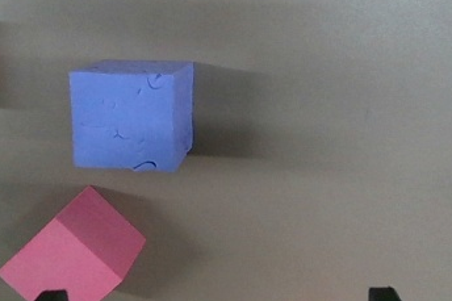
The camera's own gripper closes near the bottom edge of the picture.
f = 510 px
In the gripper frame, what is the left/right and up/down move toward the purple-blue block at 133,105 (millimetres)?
Left 58 mm, then up 47 mm.
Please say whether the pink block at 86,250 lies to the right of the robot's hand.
No.
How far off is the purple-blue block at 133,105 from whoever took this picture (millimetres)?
297 mm.
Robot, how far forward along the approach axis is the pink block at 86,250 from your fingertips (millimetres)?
152 mm.
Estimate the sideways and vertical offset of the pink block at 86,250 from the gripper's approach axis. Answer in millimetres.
Left 93 mm, then down 46 mm.
